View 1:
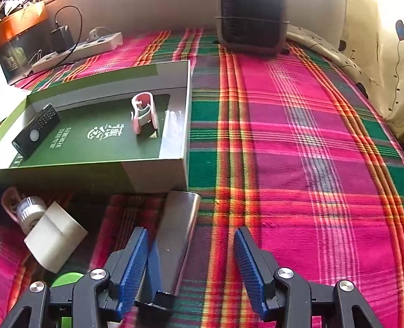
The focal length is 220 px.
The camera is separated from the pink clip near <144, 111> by 19.3 cm.
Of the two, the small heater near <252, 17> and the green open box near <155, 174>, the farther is the small heater.
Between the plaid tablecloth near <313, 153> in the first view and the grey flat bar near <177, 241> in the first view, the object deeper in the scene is the plaid tablecloth.
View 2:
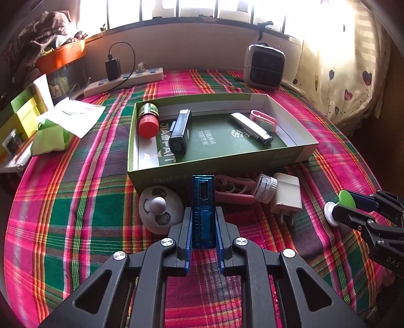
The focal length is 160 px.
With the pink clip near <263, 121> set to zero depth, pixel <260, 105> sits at 4.5 cm.
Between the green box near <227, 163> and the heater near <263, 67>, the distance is 36.6 cm.
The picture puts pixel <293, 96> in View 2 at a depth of 39.7 cm.
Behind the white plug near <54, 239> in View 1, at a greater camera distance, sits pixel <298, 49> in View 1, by 25.7 cm.
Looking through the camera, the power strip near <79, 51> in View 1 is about 39.1 cm away.
